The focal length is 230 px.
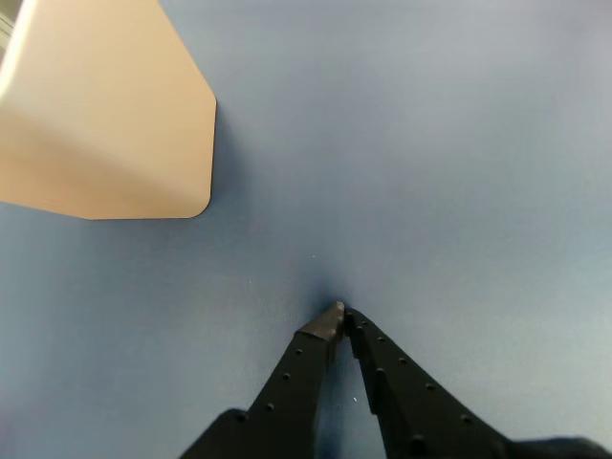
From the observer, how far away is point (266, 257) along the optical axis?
0.530 ft

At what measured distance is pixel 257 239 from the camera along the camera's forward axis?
16.5 cm

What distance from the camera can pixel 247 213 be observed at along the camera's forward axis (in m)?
0.17

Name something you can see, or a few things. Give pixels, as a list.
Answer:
- box (116,123)
- bare dark grey mat (431,171)

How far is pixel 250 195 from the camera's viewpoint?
0.17 m

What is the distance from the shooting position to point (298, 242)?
16.1 cm

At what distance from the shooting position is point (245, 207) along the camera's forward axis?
0.558 ft

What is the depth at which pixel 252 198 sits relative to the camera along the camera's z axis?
0.560 feet

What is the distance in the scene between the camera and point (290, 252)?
0.527 ft
